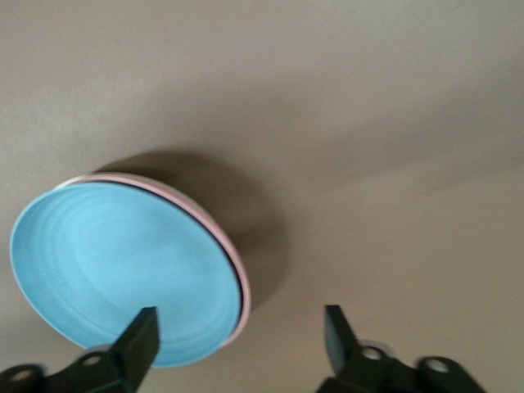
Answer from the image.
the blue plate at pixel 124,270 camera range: 11.9 inches.
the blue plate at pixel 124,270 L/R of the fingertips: Left.
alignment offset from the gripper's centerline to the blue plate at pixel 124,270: 4.8 inches left and 1.0 inches down.
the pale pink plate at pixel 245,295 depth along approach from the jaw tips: 3.4 inches.
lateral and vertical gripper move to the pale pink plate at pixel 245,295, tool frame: 0.1 inches left and 1.1 inches down.
